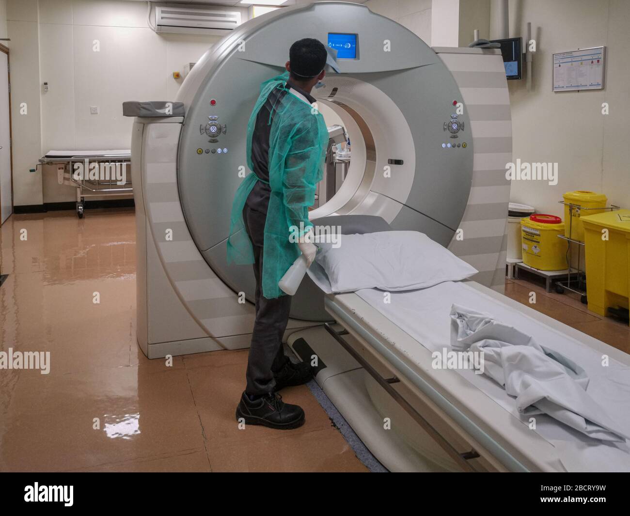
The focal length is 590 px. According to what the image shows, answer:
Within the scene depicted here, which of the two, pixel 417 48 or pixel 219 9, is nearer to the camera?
pixel 417 48

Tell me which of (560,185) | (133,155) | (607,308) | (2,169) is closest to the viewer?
(133,155)

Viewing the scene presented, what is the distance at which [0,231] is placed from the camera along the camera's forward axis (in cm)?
524

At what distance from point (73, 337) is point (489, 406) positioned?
220cm

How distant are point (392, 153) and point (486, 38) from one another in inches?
86.1

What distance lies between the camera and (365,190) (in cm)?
302

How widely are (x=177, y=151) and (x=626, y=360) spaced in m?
1.81

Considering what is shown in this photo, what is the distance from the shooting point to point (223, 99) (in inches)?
95.3

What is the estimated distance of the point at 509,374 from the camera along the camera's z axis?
146cm

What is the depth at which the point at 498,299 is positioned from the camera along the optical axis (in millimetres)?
2201

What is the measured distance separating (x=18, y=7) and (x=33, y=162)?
1.54 m

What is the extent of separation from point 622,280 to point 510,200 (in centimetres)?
151

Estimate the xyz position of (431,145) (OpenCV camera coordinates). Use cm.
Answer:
(55, -53, 277)

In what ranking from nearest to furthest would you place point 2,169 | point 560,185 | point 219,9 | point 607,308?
1. point 607,308
2. point 560,185
3. point 2,169
4. point 219,9

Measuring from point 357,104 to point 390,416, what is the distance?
1447 mm

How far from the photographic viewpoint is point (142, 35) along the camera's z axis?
6590 mm

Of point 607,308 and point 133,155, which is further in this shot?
point 607,308

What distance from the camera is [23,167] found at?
20.2ft

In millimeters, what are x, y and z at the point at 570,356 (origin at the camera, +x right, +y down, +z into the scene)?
(727, 280, 1677)

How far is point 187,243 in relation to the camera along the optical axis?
254cm

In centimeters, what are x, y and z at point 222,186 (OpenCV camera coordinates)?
(-39, -30, 251)

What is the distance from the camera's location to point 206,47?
6914mm

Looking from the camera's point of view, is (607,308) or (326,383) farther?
(607,308)
